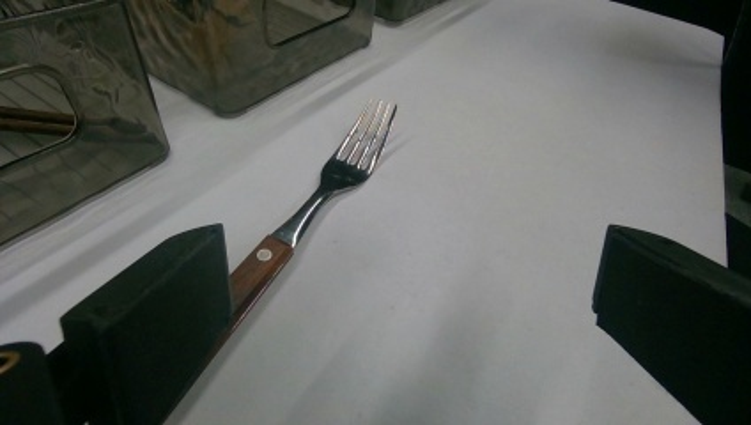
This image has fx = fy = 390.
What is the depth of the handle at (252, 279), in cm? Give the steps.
Physical size ≈ 1.4 cm
Edge pixels: (237, 267), (265, 289)
Apparent size = √((265 - 237)² + (289 - 267)²) = 36 px
Depth = focal length · physical size / apparent size = 390 · 1.4 / 36 = 15.2 cm
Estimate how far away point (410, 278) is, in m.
0.16
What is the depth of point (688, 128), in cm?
28.6
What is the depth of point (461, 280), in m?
0.17
